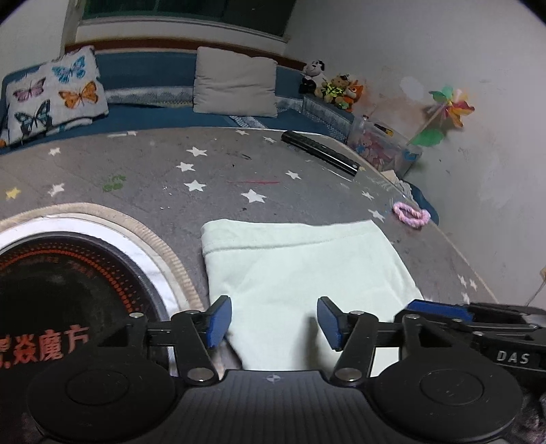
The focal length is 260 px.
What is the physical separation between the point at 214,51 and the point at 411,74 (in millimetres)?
1259

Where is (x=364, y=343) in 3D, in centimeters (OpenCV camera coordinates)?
(3.0, 3.5, 7.7)

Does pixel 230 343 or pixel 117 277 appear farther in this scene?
pixel 117 277

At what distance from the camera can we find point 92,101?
90.9 centimetres

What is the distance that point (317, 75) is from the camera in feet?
5.717

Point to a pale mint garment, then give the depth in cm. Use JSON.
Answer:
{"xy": [300, 270], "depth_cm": 20.7}

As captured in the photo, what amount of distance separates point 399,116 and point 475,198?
2.360 ft

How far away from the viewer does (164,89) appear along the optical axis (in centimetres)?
129.6

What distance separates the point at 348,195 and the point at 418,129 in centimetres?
134.9

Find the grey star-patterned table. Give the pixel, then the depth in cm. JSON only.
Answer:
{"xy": [204, 178], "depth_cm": 29.9}

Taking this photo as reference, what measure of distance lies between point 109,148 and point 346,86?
1.825 m

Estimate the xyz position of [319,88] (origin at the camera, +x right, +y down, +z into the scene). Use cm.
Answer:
(33.4, -118.9, 171.3)

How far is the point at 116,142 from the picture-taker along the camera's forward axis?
306 millimetres

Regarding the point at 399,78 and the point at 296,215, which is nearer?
the point at 296,215

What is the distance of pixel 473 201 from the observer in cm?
109.2

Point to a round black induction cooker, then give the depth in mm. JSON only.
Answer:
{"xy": [68, 294], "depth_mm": 146}

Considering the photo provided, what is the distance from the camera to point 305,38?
1.824 metres

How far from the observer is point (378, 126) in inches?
53.68

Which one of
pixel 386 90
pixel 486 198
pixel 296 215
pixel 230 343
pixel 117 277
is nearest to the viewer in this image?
pixel 230 343

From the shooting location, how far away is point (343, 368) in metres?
0.064
